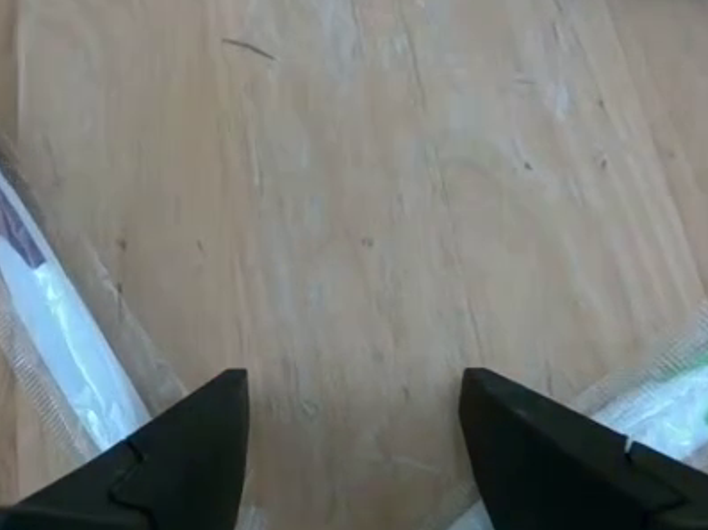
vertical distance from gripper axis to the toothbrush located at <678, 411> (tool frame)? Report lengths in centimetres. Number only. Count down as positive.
0.2
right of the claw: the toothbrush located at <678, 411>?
yes
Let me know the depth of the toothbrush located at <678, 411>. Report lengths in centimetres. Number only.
10.6
